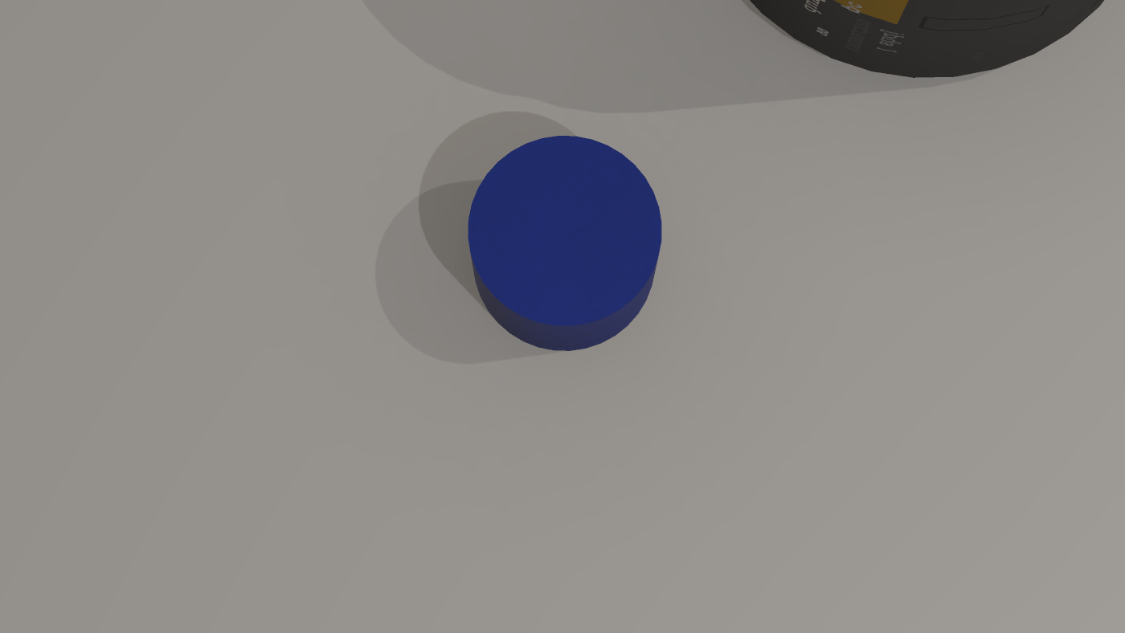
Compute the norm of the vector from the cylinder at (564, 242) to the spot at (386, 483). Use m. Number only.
0.06
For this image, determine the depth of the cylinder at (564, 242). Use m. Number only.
0.42
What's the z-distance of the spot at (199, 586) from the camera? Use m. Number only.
0.44
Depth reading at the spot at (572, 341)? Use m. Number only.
0.44
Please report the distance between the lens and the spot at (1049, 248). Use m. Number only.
0.45
